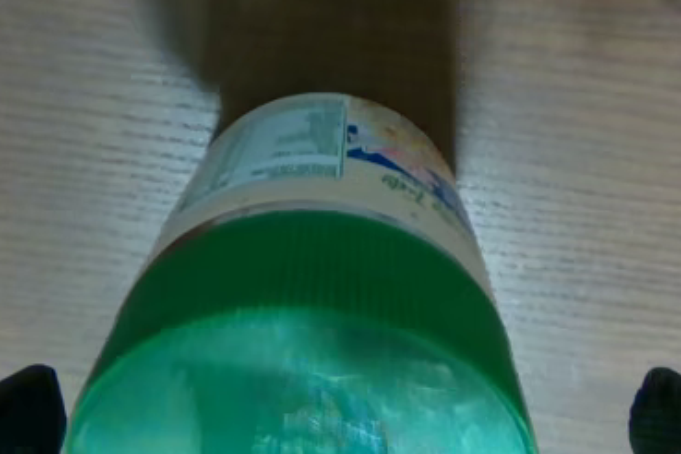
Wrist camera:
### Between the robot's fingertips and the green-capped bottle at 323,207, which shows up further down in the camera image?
the robot's fingertips

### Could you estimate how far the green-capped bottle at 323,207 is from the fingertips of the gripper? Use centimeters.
3.2

